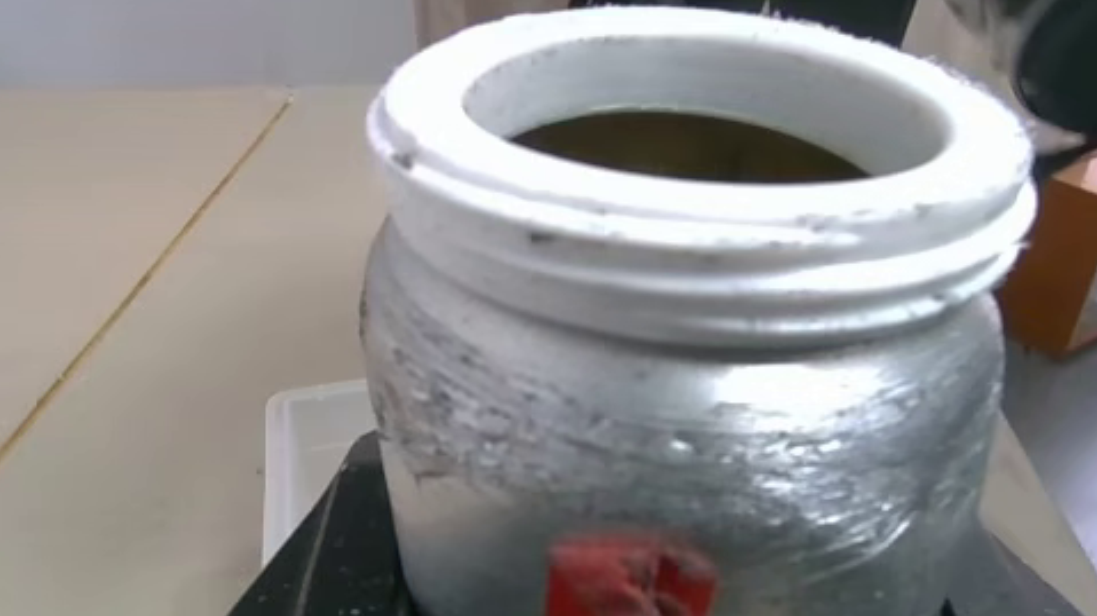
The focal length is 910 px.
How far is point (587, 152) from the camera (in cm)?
6.9
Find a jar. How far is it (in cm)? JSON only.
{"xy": [685, 353], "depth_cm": 5.2}
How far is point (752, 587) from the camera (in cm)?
5.5
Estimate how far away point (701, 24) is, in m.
0.066
